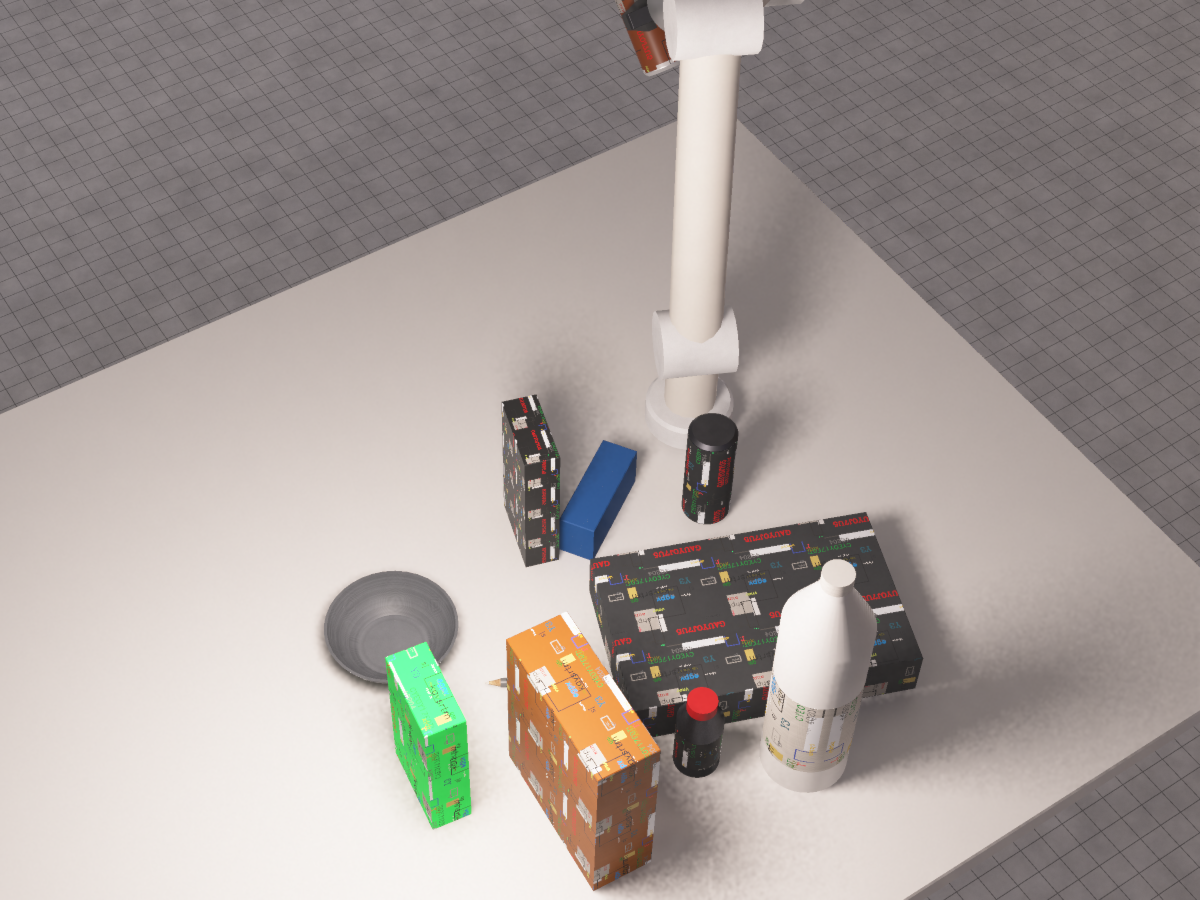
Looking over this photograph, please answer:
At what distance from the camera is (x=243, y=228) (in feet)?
11.812

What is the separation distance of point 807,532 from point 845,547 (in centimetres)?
4.3

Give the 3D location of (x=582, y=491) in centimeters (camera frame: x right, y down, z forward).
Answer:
(-1.9, 4.4, 213.8)

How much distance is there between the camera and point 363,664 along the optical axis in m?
2.051

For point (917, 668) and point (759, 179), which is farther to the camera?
point (759, 179)

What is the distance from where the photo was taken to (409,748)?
190.3 cm

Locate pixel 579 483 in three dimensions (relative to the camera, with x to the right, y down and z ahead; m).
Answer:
(-0.022, 0.036, 2.145)

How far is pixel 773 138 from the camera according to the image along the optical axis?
3.784 metres

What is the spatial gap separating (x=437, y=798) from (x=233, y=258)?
73.01 inches

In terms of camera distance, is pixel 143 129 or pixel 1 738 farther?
pixel 143 129

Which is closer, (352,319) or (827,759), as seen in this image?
(827,759)

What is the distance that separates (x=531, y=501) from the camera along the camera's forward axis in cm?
205.3

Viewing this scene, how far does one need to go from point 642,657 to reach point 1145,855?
1178 millimetres

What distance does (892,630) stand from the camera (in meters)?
2.029

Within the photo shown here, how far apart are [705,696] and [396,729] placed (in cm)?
30.2

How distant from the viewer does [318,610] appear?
2099 mm

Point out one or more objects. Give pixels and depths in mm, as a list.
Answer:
- bottle (817, 681): 1819 mm
- can (709, 468): 2101 mm

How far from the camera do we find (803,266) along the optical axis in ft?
7.988
